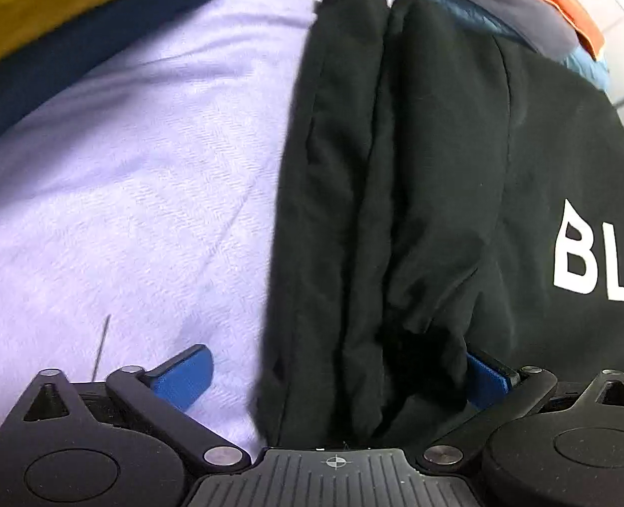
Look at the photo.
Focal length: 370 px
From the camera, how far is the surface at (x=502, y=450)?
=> Depth: 2.1 in.
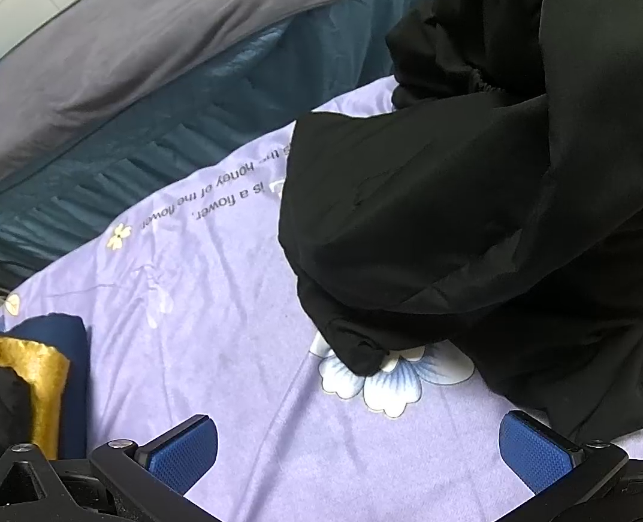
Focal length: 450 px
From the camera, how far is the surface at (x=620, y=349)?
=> Depth: 9.9 in.
